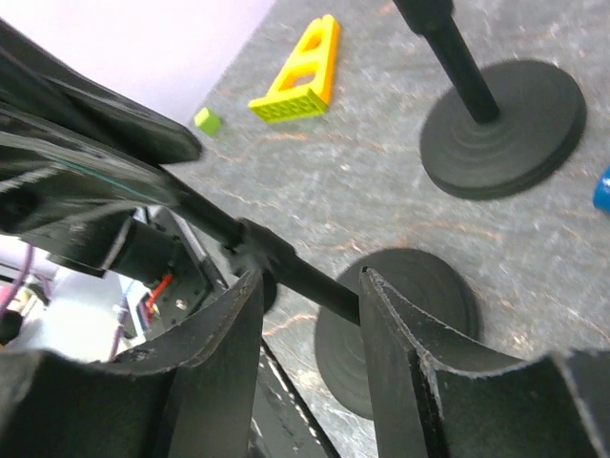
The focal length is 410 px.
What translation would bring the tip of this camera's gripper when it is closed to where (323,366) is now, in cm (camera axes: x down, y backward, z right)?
(7.9, -13.8, 1.1)

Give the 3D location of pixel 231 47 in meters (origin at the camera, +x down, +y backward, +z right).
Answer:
(-0.313, -0.712, -0.126)

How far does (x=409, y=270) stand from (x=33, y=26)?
0.624 m

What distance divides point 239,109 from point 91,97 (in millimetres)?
449

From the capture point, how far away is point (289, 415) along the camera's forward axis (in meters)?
0.302

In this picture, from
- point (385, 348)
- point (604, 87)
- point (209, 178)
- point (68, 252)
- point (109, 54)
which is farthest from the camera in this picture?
point (109, 54)

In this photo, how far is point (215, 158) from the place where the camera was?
0.547m

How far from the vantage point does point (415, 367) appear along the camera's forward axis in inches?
2.59

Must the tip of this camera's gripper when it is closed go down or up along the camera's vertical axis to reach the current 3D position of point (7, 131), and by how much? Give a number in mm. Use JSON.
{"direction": "up", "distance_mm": 45}

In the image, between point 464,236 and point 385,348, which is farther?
point 464,236

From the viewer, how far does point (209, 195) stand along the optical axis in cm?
51.7

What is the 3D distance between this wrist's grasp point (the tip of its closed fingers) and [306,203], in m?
0.246

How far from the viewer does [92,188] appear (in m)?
0.146

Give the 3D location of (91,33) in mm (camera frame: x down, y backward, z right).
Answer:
(-289, -614, -315)

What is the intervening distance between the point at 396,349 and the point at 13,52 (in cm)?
14.0

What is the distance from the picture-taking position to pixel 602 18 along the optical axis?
0.275 m

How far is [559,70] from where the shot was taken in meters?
0.263

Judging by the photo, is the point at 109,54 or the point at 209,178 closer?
the point at 209,178

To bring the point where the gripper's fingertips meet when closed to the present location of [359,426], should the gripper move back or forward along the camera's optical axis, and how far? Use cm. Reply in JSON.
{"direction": "forward", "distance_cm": 11.4}

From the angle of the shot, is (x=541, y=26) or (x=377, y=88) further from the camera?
(x=377, y=88)

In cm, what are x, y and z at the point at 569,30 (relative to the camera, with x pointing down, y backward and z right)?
(-14.2, -28.8, 19.0)

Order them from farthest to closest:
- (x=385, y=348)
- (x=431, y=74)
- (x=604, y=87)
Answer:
(x=431, y=74) → (x=604, y=87) → (x=385, y=348)

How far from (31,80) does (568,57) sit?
1.034ft

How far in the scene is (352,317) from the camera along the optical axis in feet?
0.743

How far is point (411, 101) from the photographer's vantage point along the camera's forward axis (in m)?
0.359

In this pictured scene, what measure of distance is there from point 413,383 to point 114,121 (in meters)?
0.122

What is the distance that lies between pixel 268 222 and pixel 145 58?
421 millimetres
